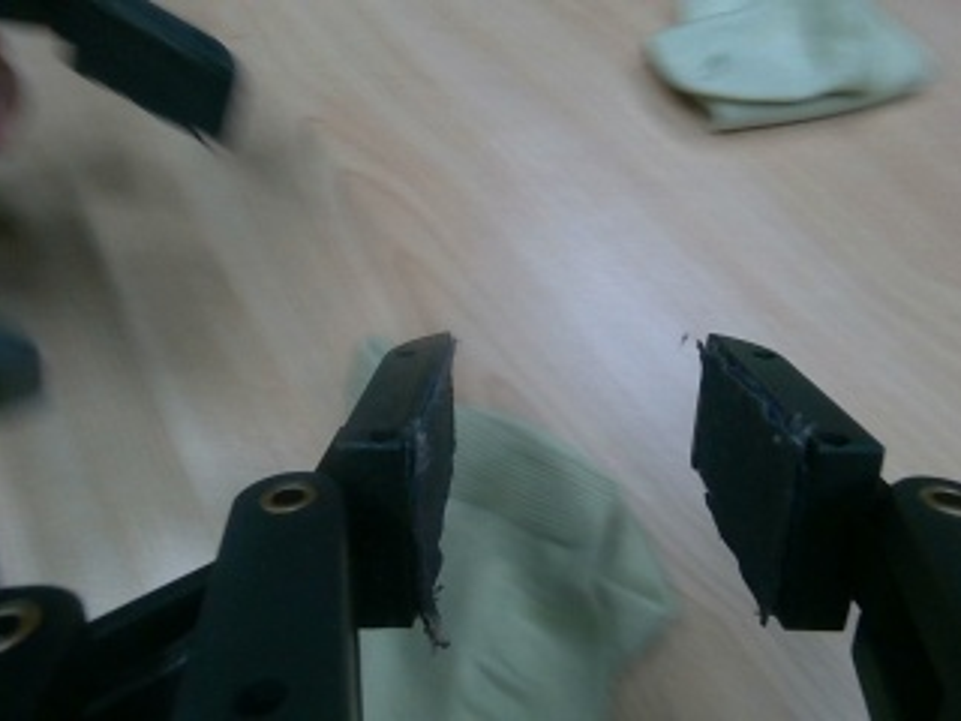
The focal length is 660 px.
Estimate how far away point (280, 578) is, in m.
0.056
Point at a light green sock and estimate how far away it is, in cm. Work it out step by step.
Position in the image: (782, 61)
Edges: (653, 64), (929, 64)
Span in pixels = 929 − 653 = 276 px
Real span ≈ 9.6 cm
Depth = focal length × real span / span in pixels = 660 × 9.6 / 276 = 23.0 cm
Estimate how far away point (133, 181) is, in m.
0.208
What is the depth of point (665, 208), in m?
0.205
